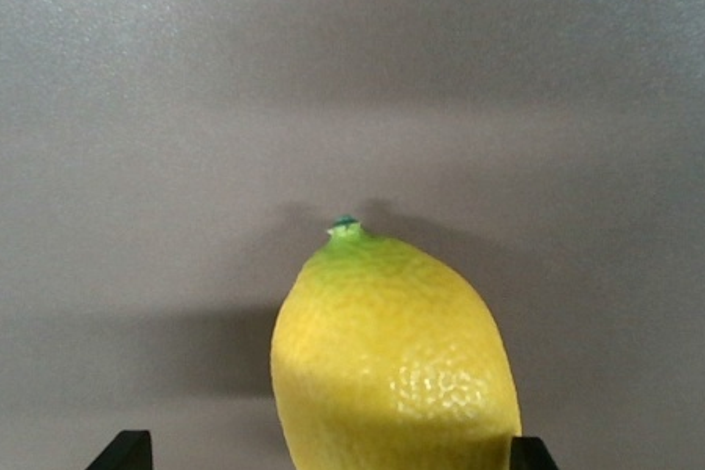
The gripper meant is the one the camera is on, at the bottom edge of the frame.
Operator: side-to-side offset of the lemon seen at [390, 373] from fingertips
No need to be exact. Reply in plain English.
Robot: My estimate is 15 mm right.
